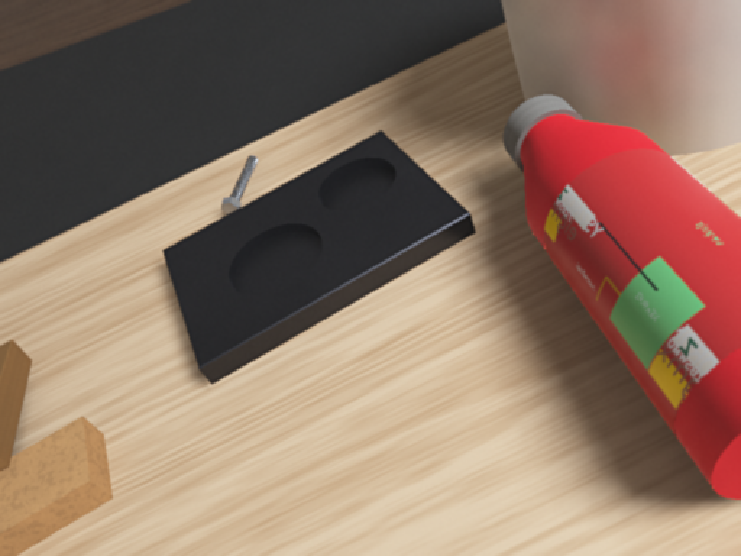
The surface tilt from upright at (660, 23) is 2°.
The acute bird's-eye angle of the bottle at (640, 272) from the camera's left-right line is 76°.
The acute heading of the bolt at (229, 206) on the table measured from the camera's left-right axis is 80°.
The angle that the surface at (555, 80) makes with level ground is 87°.
